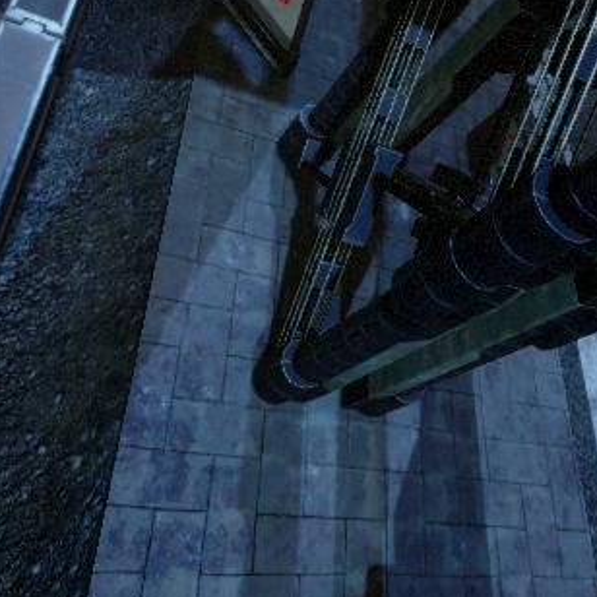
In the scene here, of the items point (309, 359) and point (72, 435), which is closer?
point (309, 359)

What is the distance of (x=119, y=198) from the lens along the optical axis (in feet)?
21.8

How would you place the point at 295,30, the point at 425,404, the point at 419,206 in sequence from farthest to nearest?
1. the point at 295,30
2. the point at 425,404
3. the point at 419,206

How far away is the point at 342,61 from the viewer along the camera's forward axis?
310 inches

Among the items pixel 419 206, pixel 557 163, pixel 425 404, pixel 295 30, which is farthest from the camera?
pixel 295 30

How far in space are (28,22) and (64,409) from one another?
4.05m

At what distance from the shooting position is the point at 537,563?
21.7ft

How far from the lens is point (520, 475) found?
6.88 meters

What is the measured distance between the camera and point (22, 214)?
6635mm

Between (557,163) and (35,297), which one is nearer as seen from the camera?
(557,163)

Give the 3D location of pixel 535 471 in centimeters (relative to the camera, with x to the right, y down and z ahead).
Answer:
(260, 181, 699)

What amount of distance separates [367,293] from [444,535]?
2.40m

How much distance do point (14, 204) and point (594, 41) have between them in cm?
570

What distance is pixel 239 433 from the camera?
5782mm

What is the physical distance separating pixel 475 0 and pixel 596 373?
6.44 m

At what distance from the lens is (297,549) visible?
18.7 ft

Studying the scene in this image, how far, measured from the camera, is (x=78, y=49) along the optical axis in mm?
7493

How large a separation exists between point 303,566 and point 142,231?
3314 millimetres

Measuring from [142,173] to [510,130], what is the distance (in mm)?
4790

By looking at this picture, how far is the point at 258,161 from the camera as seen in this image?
6782mm

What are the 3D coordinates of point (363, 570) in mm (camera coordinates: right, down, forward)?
(599, 2251, 5864)

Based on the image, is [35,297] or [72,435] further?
[35,297]

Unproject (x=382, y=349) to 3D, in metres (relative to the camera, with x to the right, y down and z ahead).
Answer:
(0.62, 0.33, 4.57)
